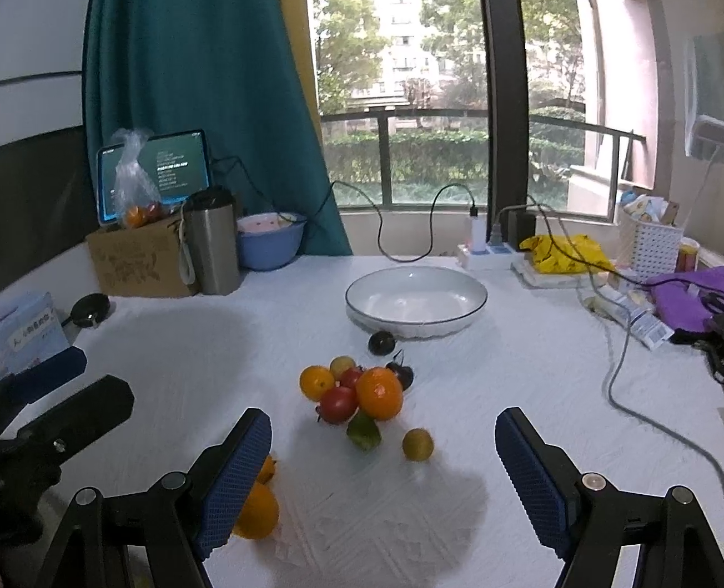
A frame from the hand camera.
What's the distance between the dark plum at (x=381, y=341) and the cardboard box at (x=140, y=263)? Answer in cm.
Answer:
Approximately 45.8 centimetres.
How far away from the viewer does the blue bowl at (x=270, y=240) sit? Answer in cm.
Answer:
56.6 centimetres from the camera.
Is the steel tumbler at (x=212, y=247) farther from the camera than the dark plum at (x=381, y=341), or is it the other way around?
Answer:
It's the steel tumbler.
